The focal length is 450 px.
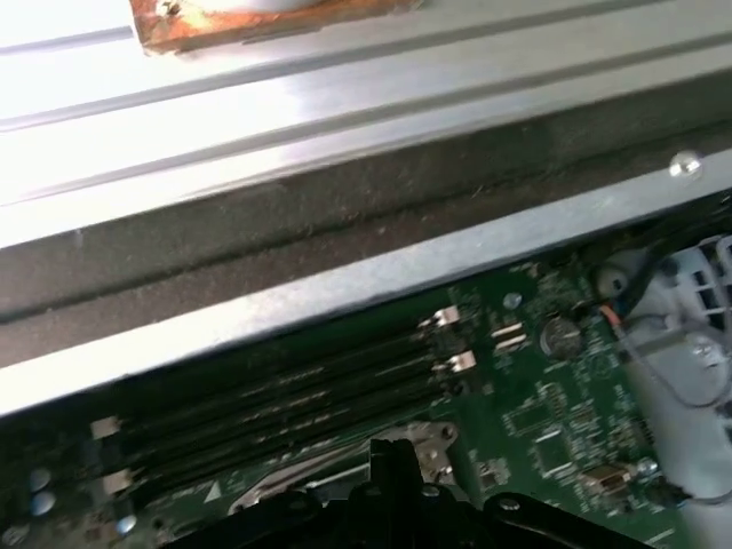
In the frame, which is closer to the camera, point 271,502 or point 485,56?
point 271,502

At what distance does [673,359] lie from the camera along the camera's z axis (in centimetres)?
24.4

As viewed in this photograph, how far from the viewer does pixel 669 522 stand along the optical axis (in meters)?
0.211

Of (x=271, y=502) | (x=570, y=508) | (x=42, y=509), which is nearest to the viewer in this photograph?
(x=271, y=502)

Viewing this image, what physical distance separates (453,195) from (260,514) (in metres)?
0.085

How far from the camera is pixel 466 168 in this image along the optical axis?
0.062 m

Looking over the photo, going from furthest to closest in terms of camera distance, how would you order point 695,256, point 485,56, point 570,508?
point 485,56 → point 695,256 → point 570,508

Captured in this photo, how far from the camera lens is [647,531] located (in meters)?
0.209

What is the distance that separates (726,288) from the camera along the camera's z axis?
225 millimetres

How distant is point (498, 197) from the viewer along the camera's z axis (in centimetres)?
6.3

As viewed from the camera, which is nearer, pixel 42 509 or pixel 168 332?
pixel 168 332

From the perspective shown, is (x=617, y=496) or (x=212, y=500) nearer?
(x=212, y=500)

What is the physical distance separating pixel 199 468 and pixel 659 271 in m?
0.260

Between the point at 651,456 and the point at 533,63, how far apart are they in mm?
223

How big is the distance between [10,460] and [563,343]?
9.48 inches

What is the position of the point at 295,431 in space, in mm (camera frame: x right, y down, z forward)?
(-30, 65, 193)

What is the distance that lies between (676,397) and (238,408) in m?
0.225

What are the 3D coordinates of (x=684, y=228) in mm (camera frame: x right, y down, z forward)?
(173, -28, 243)

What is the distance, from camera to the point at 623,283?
0.245 m

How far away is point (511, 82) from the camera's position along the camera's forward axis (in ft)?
0.858

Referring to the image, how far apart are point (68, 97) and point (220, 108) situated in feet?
0.248

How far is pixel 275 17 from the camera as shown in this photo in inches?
9.63

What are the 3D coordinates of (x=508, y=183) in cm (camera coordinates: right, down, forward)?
(2.0, -1.4, 6.4)
